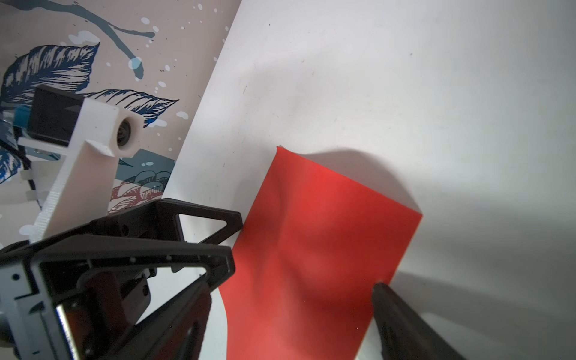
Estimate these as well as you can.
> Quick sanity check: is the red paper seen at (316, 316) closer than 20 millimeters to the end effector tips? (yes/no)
No
